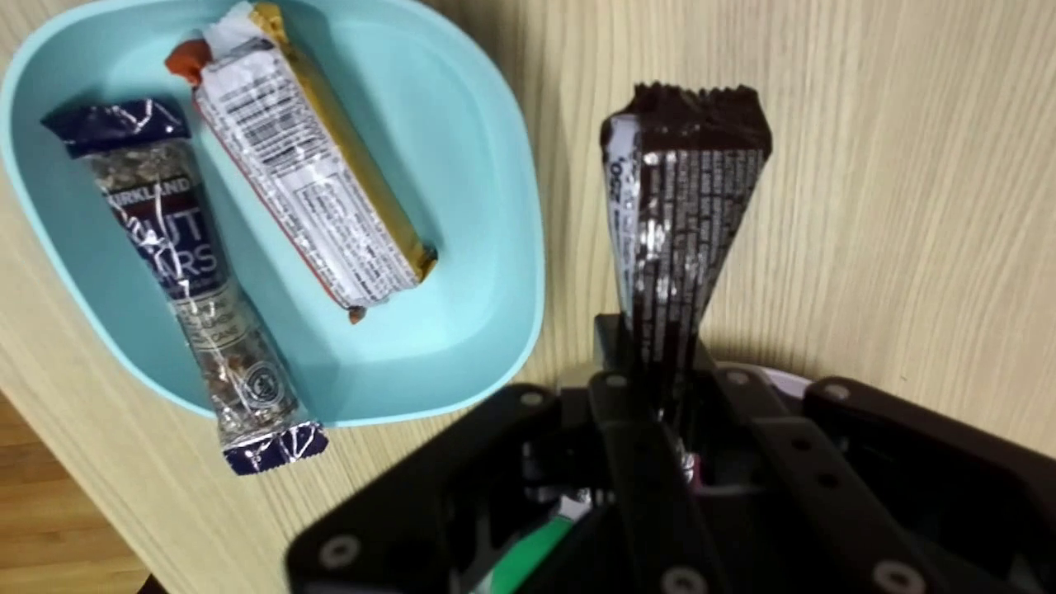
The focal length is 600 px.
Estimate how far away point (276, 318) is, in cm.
28.8
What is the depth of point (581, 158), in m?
0.253
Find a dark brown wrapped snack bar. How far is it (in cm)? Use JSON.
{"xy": [685, 197], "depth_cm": 11.7}
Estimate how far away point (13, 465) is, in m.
1.357
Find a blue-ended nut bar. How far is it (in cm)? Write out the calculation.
Position in the image: (195, 256)
Edge pixels: (105, 105), (297, 459)
Span in pixels = sqrt((297 - 105)^2 + (459 - 105)^2) = 403 px
Physical span: about 16.5 cm
Distance = focal length * physical span / span in pixels = 600 * 16.5 / 403 = 24.6 cm
